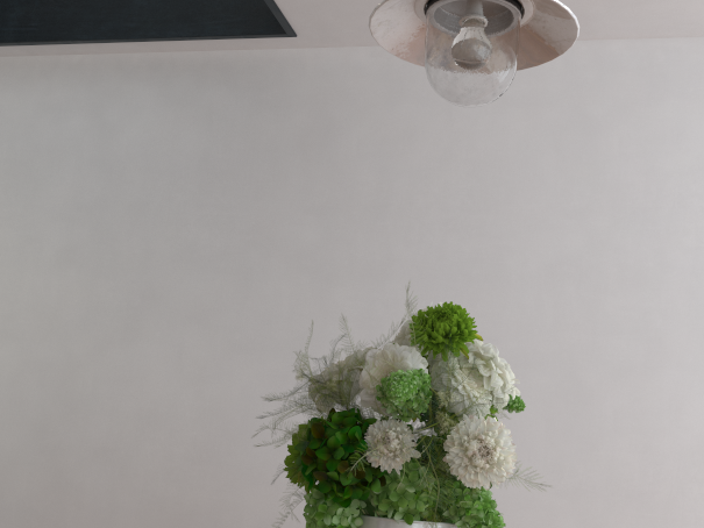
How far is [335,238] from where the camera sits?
11.8 ft

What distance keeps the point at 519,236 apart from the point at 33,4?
209 cm

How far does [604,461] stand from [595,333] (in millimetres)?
400

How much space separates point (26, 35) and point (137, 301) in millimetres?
1147

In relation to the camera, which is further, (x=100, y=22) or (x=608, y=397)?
(x=100, y=22)

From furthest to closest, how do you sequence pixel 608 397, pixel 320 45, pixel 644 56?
1. pixel 320 45
2. pixel 644 56
3. pixel 608 397

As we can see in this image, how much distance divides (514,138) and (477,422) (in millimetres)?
2447

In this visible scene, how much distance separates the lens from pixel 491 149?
3.54 m

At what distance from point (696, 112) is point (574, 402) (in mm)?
1041

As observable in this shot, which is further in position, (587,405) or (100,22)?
(100,22)

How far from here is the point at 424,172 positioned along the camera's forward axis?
3.58 metres

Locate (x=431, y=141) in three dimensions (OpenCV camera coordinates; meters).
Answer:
(0.28, -0.43, 3.59)

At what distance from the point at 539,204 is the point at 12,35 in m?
2.12

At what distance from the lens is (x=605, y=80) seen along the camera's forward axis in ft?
11.5

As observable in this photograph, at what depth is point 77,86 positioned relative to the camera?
400cm

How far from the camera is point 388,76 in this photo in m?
3.69

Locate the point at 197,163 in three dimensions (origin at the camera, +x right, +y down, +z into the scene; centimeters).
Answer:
(-57, -37, 380)

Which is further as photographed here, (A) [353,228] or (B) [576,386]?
(A) [353,228]

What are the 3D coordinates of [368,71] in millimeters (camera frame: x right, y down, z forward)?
(59, -697, 3716)

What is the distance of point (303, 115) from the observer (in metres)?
3.74

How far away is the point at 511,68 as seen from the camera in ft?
5.83

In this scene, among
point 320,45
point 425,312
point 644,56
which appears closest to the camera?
point 425,312

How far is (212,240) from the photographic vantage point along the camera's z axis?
3709 millimetres
